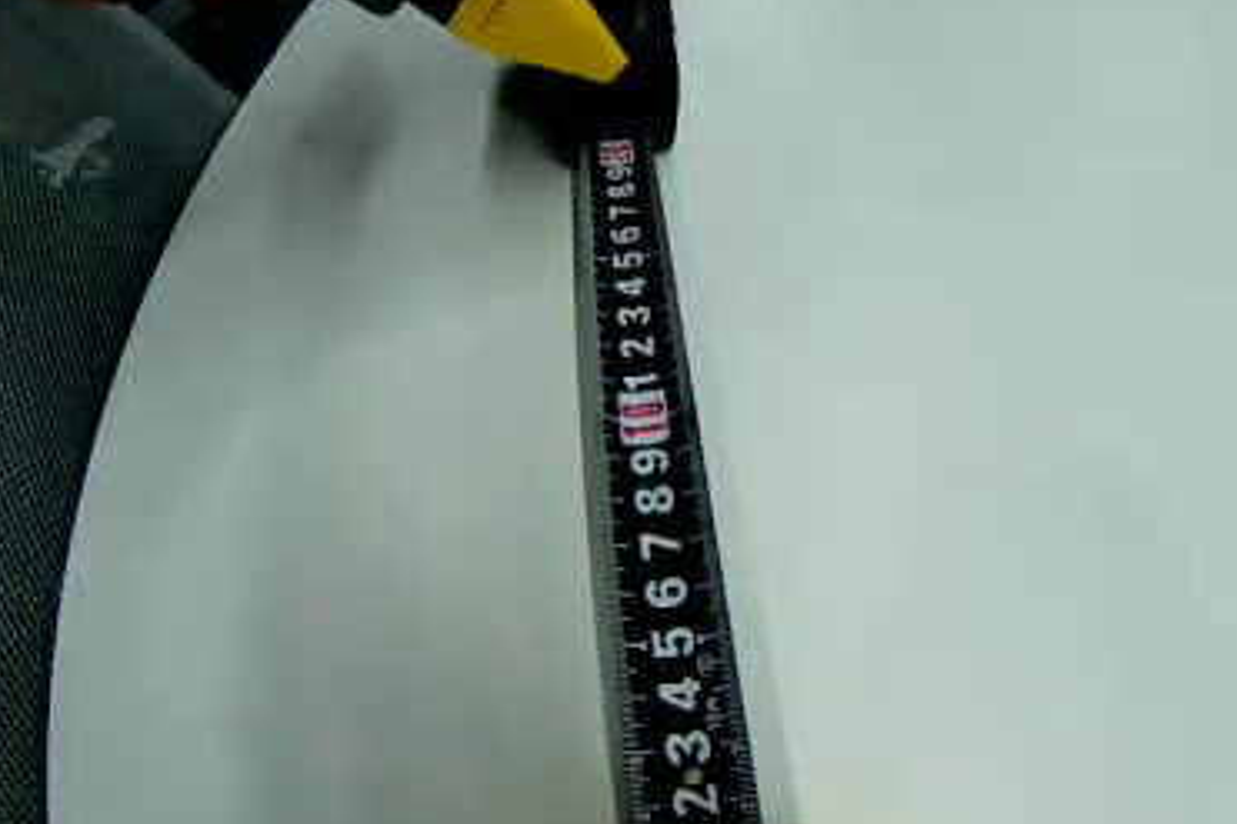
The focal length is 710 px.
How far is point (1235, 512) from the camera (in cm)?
15.3
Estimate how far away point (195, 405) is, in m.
0.181
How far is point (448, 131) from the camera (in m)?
0.228
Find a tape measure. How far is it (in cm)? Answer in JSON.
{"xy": [678, 722], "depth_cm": 12.1}
